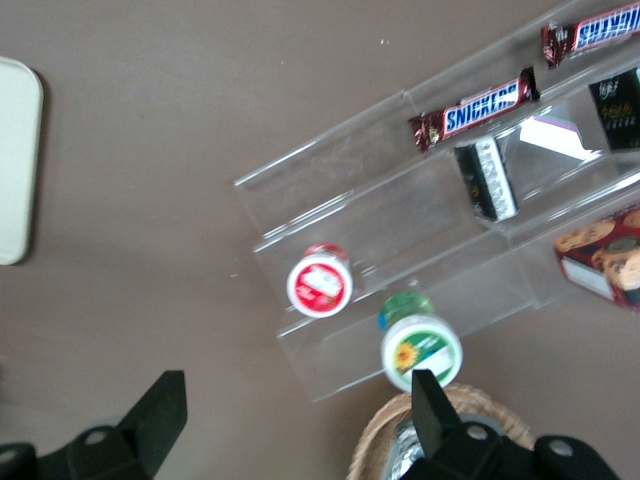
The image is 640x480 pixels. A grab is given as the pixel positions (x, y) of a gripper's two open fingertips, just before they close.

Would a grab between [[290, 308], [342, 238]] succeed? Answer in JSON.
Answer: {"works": true}

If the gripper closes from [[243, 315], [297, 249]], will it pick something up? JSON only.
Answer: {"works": false, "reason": "finger_hits_object"}

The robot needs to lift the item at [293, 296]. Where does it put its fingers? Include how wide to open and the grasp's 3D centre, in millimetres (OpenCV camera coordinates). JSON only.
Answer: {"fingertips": [[282, 269], [361, 287]], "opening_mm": 76, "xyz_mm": [-3, 35, 363]}

